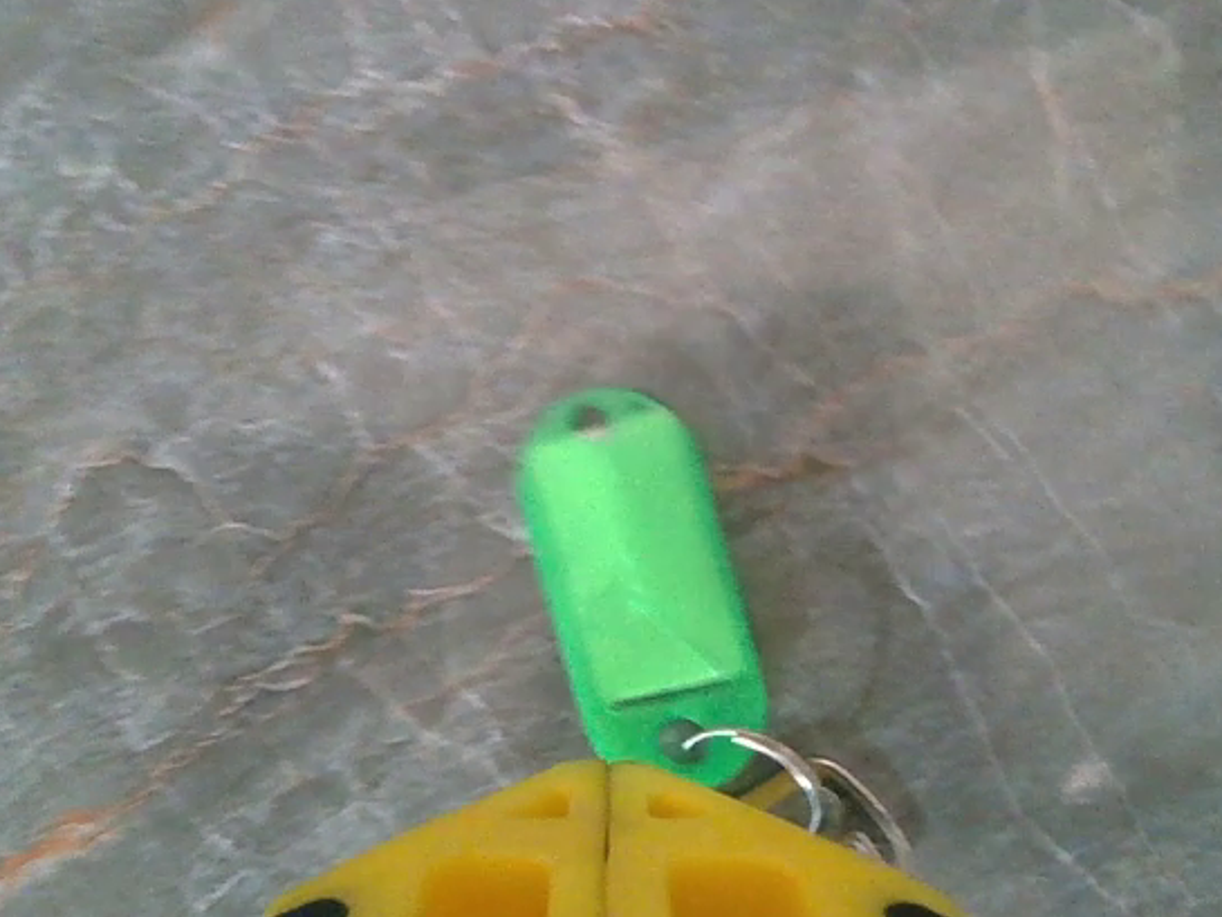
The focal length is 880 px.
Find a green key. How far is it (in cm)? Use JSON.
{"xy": [635, 575], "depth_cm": 9.7}
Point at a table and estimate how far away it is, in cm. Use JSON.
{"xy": [225, 283], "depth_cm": 11.0}
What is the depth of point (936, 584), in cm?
10.0
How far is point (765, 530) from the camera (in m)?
0.102
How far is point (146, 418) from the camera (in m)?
0.114
